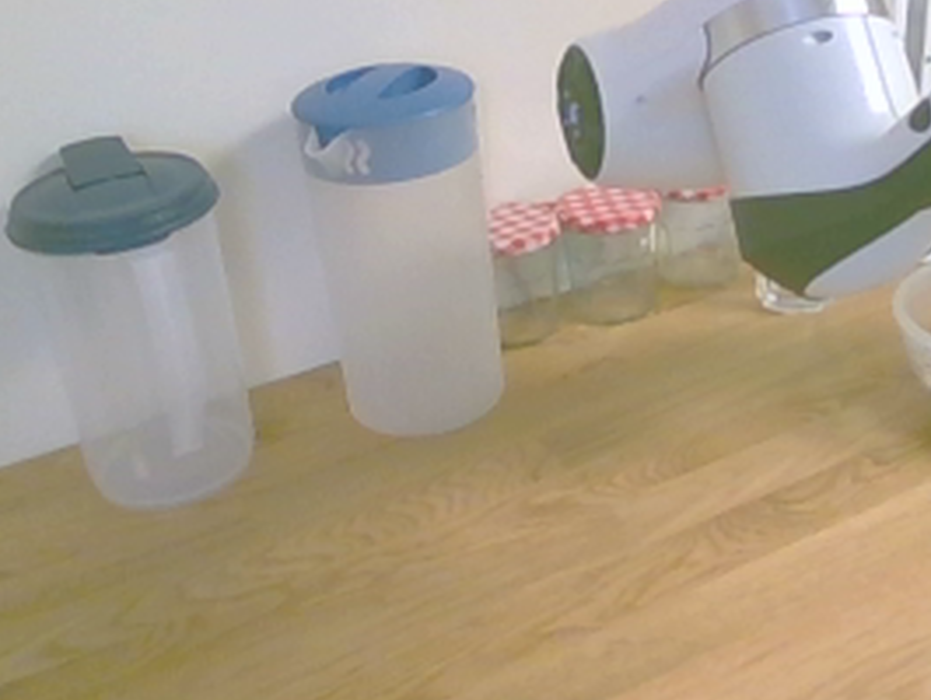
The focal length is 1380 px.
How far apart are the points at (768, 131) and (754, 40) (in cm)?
4.3
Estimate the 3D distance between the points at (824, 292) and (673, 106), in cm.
11.9
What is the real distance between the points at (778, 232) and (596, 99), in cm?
12.2
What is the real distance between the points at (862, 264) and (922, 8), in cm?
22.7
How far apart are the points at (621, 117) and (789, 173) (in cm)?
10.1
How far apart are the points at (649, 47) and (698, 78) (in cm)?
2.9
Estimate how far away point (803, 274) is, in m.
0.615
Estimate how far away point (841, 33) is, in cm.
61.6
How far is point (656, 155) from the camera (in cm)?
68.5
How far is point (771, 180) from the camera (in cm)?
61.1
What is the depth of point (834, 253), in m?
0.600
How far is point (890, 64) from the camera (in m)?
0.623
